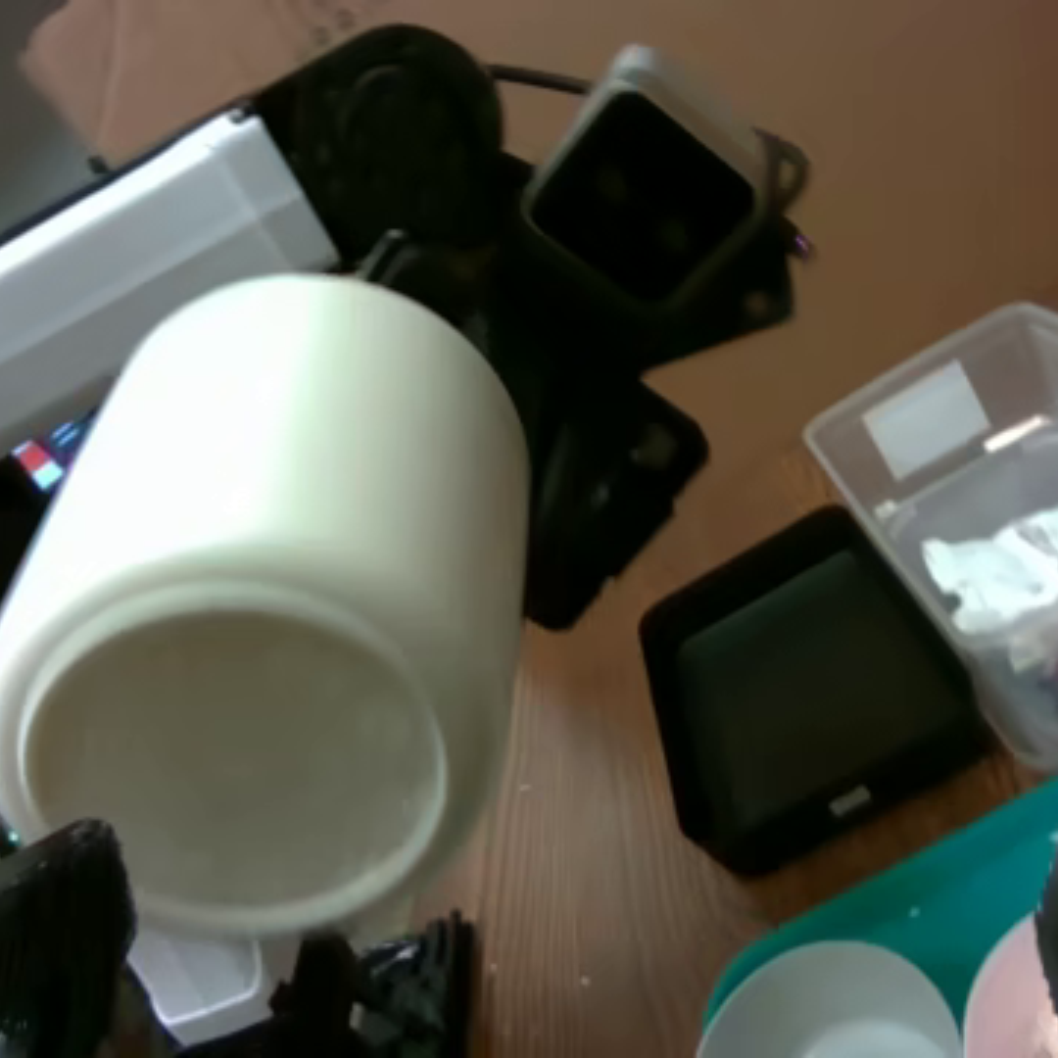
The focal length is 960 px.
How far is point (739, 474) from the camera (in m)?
0.981
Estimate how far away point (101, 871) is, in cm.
9.0
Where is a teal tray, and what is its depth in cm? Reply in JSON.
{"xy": [947, 900], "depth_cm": 46.5}
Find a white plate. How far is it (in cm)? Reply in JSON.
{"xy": [836, 1000], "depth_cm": 43.3}
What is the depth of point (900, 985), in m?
0.406
